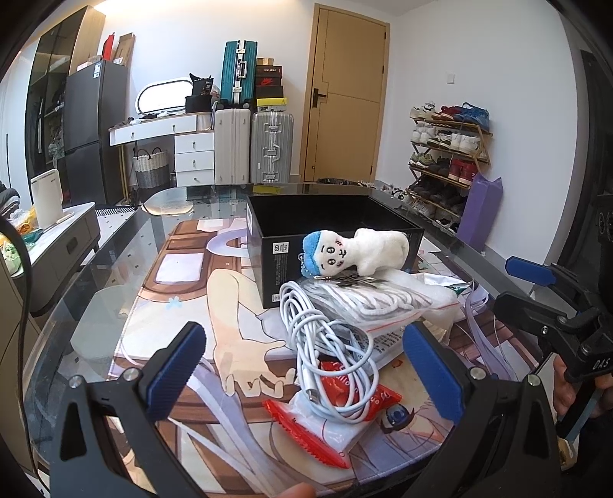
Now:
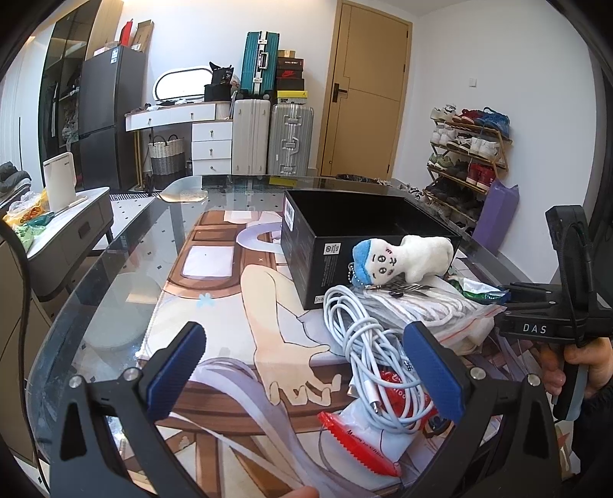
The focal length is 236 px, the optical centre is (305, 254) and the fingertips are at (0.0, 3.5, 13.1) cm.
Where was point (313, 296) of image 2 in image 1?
[270, 294]
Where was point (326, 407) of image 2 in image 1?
[278, 399]
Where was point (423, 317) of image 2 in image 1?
[364, 305]
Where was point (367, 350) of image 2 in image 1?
[307, 339]
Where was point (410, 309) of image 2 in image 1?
[353, 297]
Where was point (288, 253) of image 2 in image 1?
[253, 256]
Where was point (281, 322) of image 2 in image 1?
[240, 320]
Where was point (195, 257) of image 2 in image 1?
[168, 264]
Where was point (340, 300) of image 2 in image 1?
[290, 295]
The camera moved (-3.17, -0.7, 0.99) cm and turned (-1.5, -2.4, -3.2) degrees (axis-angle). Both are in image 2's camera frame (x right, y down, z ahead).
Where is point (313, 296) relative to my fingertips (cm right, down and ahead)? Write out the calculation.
In image 1: (270, 294)
Lens distortion: small
With the camera's turn undone = (270, 294) rotated by (1.5, 2.4, 3.2) degrees = (278, 286)
Parallax in x = 278 - 313 = -35 px
Pixels from centre = 278 - 305 = -27 px
Depth = (focal length * move right - pixels from centre * move ahead) / parallax = (236 * (-3.17) - (-27) * 0.99) / (-35) = (-748.12 - (-26.73)) / (-35) = -721.39 / (-35) = 20.6 cm
Right of the camera = (x - centre x) * depth / focal length = (313 - 305) * 20.6 / 236 = 0.7 cm
Down from the camera = (y - centre y) * depth / focal length = (296 - 254) * 20.6 / 236 = 3.7 cm
From the fingertips = (right, down, depth) - fingertips = (0.7, 3.7, 20.6) - (0.0, 3.5, 13.1) = (0.7, 0.2, 7.5) cm
Would the fingertips close on that exact spot? no
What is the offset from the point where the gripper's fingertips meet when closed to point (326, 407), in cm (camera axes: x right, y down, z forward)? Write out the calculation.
In image 1: (278, 399)
Lens distortion: too large to triangulate
Depth ~ 13.1 cm
Right of the camera ~ 1.4 cm
Down from the camera ~ 10.0 cm
From the fingertips = (right, down, depth) - fingertips = (1.4, 10.0, 13.1) - (0.0, 3.5, 13.1) = (1.4, 6.5, 0.0) cm
Would the fingertips close on that exact spot? no
